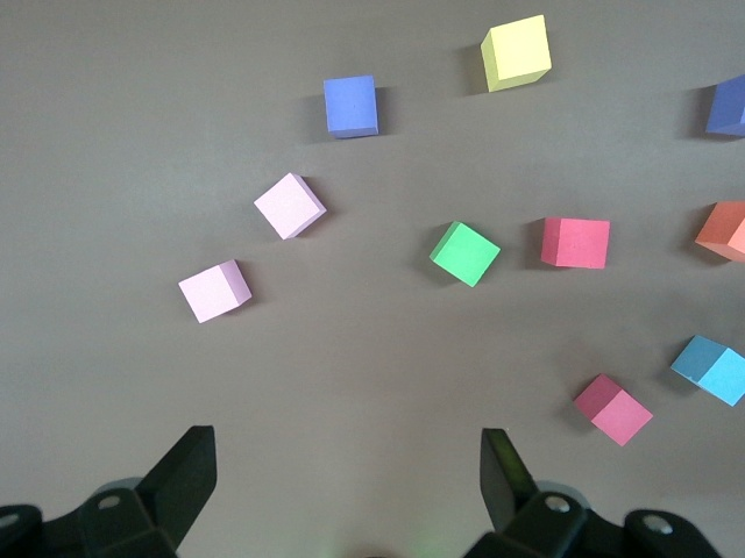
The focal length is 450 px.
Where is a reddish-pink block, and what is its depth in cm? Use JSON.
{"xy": [611, 409], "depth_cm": 59.7}
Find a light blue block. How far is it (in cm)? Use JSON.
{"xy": [350, 95], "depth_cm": 54.0}
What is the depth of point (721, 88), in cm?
57.5
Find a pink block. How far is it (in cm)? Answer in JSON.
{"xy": [288, 206], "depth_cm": 56.4}
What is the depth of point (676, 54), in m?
0.58
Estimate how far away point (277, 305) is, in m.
0.65
